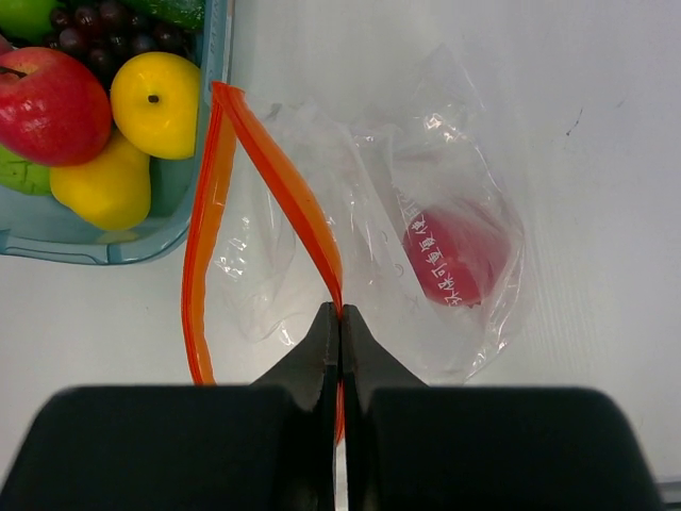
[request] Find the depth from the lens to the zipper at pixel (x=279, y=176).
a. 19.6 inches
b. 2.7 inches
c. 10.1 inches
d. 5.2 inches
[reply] d.
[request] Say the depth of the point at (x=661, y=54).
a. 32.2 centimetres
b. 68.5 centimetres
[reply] a.
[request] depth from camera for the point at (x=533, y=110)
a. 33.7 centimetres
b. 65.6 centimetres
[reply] a.
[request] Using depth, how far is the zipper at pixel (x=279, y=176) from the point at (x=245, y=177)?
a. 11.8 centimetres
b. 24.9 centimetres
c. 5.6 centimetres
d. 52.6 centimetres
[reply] b.
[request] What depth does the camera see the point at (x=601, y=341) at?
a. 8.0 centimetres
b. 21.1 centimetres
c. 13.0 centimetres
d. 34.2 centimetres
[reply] d.
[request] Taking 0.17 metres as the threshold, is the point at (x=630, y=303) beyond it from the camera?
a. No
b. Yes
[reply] b.
